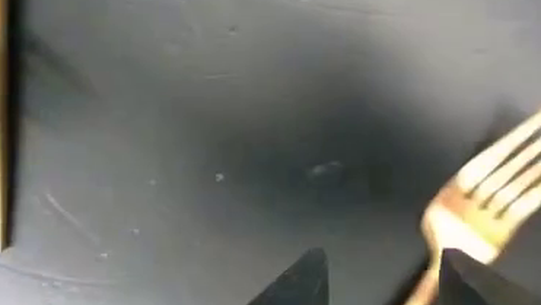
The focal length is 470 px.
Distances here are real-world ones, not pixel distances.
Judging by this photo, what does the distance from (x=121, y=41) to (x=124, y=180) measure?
40mm

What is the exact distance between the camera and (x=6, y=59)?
0.490ft

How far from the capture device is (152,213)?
15.2 centimetres

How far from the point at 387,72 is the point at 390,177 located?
3.1cm

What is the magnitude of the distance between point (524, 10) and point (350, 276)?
0.307 feet

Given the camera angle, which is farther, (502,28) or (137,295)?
(137,295)

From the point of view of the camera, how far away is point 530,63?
129 mm

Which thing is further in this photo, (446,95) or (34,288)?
(34,288)

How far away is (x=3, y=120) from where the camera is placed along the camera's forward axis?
152mm

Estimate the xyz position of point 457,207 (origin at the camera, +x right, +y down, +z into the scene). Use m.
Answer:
(0.057, 0.017, 0.138)

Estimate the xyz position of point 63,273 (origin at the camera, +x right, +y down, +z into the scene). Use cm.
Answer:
(-6.5, 3.9, 15.9)

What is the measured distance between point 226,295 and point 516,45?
4.57 inches

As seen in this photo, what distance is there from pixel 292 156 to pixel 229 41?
0.037 metres

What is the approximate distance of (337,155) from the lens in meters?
0.141

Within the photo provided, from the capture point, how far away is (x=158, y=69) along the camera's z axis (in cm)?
14.4

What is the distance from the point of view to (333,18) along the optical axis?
13.6cm

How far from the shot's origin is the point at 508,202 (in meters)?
0.135

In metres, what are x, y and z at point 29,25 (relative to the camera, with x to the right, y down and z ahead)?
(-0.066, -0.035, 0.147)

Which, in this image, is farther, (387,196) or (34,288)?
(34,288)

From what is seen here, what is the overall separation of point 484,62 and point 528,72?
13 mm

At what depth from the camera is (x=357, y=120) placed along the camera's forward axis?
0.457 ft
